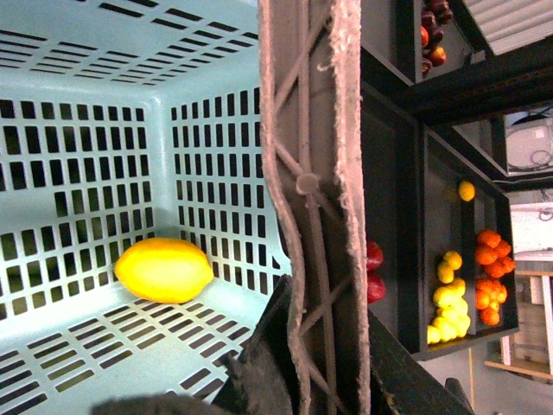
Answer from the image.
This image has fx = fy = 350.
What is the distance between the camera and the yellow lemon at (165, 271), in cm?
30.8
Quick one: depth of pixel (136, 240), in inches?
13.3
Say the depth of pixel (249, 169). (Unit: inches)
11.5
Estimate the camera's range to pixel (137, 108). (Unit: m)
0.328
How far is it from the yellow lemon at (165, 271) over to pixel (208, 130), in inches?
5.2
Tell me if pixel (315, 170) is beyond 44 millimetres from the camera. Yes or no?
yes
